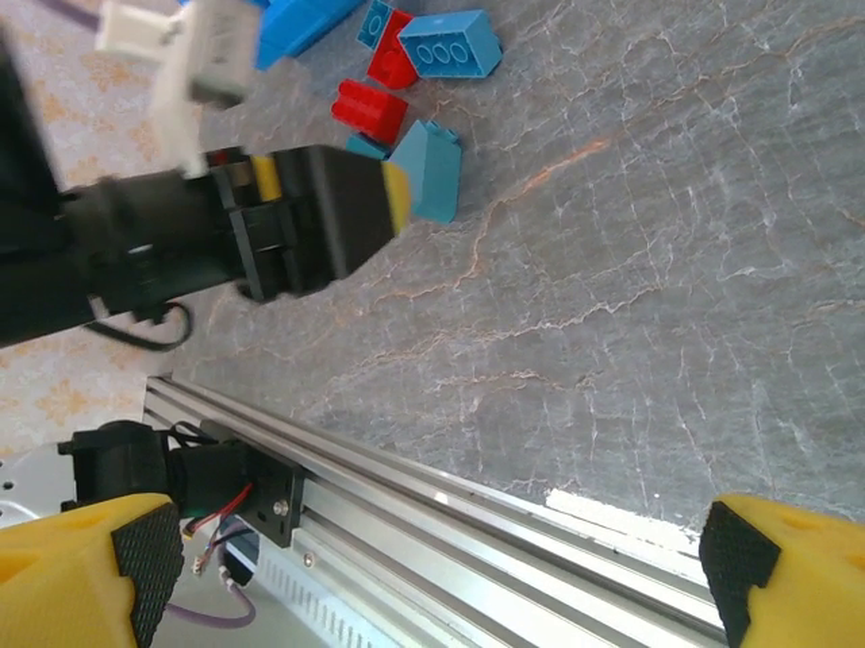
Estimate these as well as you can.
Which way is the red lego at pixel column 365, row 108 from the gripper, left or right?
left
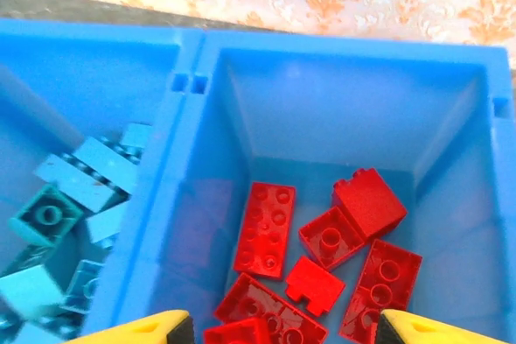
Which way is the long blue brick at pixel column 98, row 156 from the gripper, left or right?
left
